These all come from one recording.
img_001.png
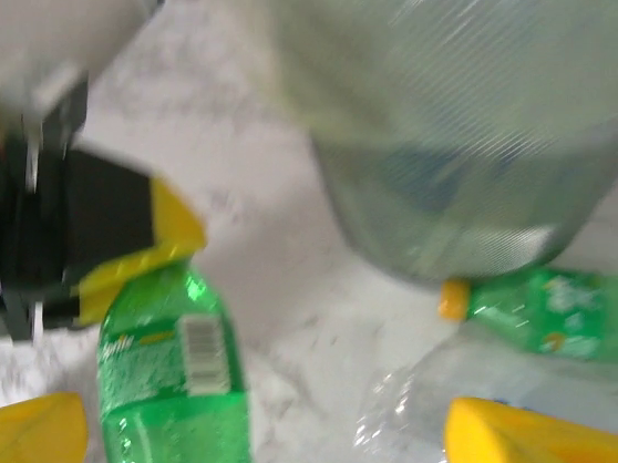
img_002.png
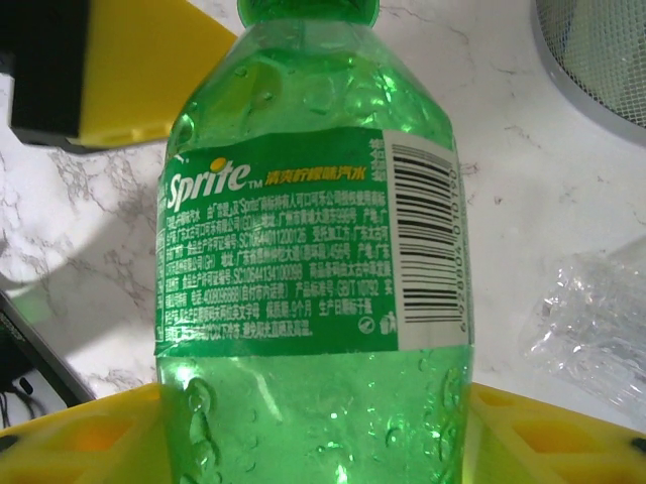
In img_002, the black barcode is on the right.
